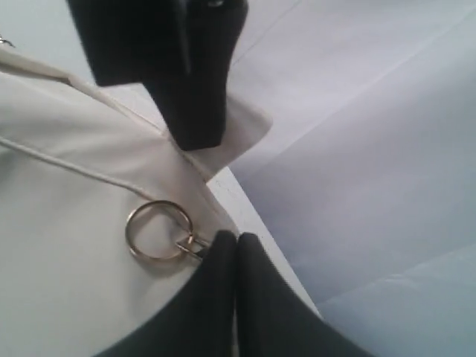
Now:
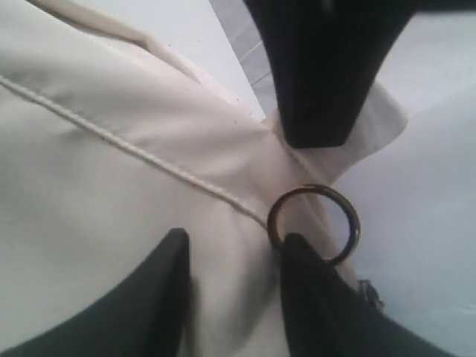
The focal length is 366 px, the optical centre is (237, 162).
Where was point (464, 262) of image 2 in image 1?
[386, 240]
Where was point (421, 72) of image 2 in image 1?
[330, 81]
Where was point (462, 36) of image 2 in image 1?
[358, 48]
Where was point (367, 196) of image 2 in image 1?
[302, 193]
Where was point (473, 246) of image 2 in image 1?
[391, 225]
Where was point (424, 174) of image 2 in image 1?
[344, 167]
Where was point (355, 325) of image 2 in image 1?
on the gripper
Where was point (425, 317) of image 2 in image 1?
[363, 294]
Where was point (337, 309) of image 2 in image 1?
on the gripper
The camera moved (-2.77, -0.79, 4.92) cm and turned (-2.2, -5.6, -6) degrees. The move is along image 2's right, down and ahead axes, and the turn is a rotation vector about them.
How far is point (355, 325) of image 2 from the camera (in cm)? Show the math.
Match in image 1: it moves with the camera, so can't triangulate
Depth by eye ~ 7.0 cm
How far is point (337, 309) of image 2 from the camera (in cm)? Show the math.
Match in image 1: it moves with the camera, so can't triangulate
Depth by eye ~ 7.6 cm
